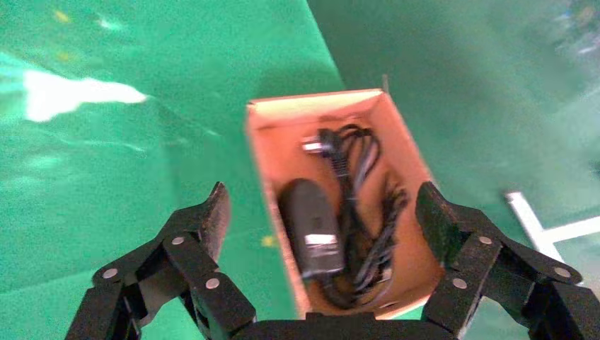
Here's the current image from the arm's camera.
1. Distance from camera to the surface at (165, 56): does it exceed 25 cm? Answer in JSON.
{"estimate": true}
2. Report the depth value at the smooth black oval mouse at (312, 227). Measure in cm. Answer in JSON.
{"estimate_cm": 32}
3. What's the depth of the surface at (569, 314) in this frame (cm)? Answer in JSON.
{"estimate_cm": 8}
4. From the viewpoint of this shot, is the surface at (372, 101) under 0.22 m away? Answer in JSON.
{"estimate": false}
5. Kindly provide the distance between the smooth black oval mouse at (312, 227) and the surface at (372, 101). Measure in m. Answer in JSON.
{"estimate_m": 0.18}
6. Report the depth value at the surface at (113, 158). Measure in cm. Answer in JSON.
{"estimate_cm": 31}
